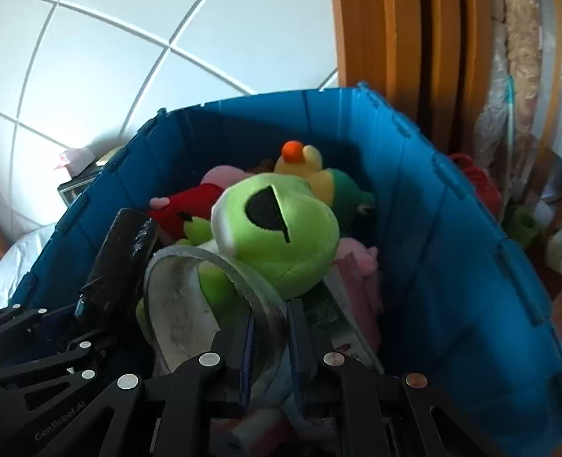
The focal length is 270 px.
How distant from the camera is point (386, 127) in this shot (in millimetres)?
330

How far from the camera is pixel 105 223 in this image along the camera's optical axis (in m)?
0.268

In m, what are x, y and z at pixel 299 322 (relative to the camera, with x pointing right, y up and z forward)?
(0.007, -0.036, 0.099)

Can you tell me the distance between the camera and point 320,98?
468 millimetres

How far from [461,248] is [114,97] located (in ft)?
2.770

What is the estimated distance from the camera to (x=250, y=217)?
0.186m

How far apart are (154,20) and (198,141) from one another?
1.300ft

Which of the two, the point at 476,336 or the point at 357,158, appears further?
the point at 357,158

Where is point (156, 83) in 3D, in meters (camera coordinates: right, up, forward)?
(-0.339, 0.406, 0.611)

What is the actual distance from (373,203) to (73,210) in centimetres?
39.9

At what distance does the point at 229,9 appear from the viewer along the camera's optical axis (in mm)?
513

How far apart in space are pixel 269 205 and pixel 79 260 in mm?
208

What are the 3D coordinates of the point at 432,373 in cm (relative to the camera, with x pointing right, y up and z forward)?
(14.8, -13.9, 20.3)

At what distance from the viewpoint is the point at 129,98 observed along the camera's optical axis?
2.015ft

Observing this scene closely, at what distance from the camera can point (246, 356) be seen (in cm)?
8.2

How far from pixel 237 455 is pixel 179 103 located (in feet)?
2.580

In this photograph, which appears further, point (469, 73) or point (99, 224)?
point (469, 73)

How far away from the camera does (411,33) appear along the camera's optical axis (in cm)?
46.7

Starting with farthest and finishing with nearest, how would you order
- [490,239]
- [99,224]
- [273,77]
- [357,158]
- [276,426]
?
[273,77] > [357,158] > [99,224] > [276,426] > [490,239]

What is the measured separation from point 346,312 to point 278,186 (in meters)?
0.138

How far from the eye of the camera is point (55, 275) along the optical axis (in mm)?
185

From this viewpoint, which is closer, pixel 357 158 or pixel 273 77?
pixel 357 158

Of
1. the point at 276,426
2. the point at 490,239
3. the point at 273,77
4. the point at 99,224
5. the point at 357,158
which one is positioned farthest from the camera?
the point at 273,77
